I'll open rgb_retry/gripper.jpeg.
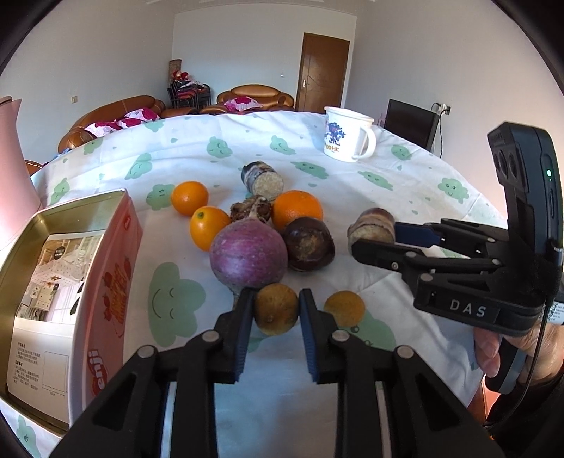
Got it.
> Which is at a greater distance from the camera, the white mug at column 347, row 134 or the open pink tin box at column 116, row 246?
The white mug
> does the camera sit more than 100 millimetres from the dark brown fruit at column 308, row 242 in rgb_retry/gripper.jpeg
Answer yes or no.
Yes
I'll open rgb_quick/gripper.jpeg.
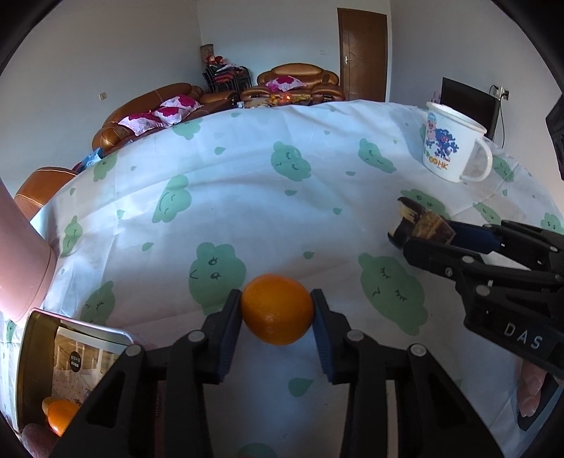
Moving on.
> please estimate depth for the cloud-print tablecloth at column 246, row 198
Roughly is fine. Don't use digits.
Two hundred eight millimetres
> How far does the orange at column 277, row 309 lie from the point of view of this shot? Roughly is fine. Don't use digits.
Ninety-six millimetres
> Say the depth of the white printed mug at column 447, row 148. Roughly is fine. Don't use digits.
One hundred ninety-five millimetres
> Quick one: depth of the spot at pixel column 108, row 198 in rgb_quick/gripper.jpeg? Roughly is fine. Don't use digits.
Two hundred twelve millimetres
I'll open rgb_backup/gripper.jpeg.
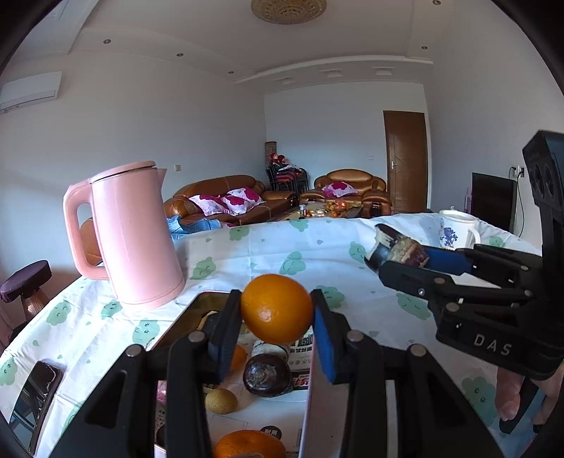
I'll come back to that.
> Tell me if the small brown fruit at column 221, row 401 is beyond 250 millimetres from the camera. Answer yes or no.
No
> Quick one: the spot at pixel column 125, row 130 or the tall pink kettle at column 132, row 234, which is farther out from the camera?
The spot at pixel column 125, row 130
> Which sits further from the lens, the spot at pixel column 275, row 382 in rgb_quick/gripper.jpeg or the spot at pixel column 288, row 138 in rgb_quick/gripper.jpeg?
The spot at pixel column 288, row 138 in rgb_quick/gripper.jpeg
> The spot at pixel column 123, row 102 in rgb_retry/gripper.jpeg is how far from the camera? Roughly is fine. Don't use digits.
One thousand nine hundred twenty-eight millimetres
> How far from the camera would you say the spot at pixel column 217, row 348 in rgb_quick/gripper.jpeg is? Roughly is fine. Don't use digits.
Seventy-one millimetres
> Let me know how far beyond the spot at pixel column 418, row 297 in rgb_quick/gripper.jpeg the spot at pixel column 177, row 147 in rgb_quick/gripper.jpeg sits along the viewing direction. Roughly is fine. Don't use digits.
One hundred nine millimetres
